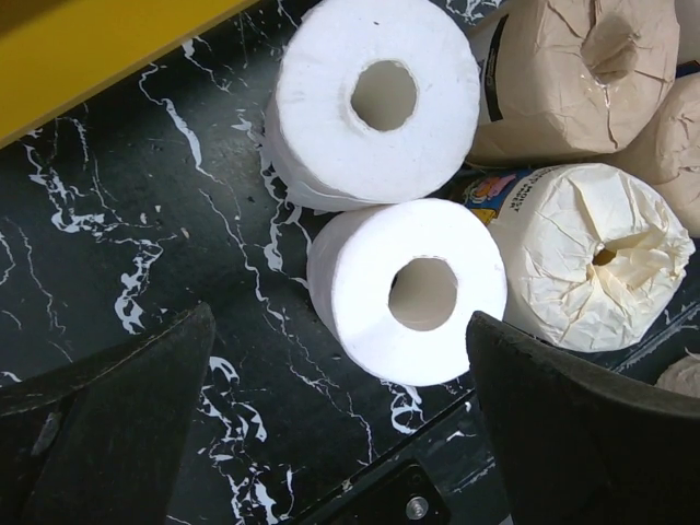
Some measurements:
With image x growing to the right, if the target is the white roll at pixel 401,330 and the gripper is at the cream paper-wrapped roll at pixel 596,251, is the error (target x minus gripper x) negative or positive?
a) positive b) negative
b
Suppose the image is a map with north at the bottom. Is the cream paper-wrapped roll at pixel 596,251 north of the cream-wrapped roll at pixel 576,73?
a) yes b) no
a
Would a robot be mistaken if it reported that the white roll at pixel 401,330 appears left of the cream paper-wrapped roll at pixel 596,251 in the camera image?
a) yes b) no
b
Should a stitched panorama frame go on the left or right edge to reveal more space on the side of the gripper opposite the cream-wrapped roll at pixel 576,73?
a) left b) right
a
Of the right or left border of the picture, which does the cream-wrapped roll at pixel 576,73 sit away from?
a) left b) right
a
